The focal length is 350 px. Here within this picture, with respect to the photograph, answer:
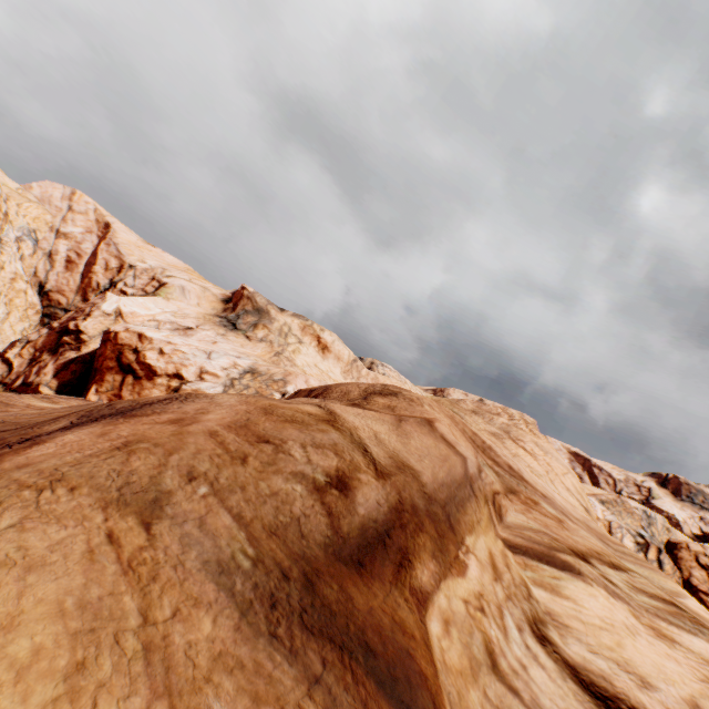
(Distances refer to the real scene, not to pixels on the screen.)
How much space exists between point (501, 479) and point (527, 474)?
58.8 inches

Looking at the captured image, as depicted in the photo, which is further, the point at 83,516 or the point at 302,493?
the point at 302,493

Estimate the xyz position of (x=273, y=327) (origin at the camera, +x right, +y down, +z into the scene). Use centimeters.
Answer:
(-817, -272, 3556)

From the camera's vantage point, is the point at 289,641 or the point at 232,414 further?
the point at 232,414

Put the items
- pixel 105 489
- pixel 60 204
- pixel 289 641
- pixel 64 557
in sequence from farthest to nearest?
pixel 60 204 > pixel 105 489 > pixel 289 641 > pixel 64 557

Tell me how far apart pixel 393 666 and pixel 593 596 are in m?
3.28

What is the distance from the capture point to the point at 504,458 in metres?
7.75

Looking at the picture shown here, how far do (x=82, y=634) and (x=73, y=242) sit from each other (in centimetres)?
4687

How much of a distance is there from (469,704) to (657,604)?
355 cm

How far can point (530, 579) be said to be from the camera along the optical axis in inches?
171

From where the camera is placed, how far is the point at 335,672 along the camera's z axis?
1.90m

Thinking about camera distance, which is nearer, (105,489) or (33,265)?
(105,489)

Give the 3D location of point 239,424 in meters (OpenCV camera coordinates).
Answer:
(-1.34, 0.82, 4.16)

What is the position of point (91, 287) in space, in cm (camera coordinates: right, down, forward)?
(-2556, -651, 3444)

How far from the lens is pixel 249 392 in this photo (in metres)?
23.5

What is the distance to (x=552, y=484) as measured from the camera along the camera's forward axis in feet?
30.8

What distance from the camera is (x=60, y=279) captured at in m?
35.0

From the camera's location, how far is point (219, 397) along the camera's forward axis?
5141 mm

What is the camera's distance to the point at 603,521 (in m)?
39.4

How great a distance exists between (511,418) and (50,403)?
14498 millimetres

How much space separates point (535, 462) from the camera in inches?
399

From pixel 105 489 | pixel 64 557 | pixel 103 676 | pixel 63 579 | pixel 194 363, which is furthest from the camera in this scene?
pixel 194 363

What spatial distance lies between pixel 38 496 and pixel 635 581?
6638 millimetres
